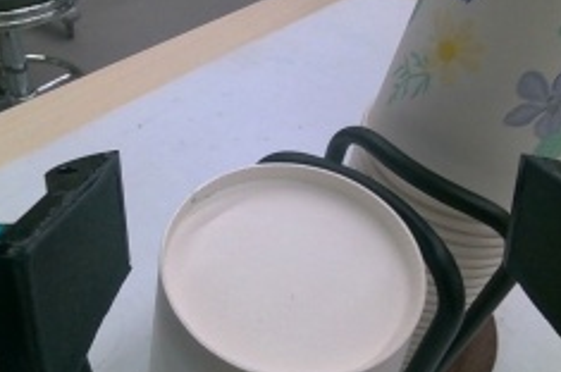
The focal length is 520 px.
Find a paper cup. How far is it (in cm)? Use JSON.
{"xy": [292, 282], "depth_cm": 10.6}
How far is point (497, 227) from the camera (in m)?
0.14
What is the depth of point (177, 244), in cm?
11.1
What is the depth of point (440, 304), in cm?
12.8
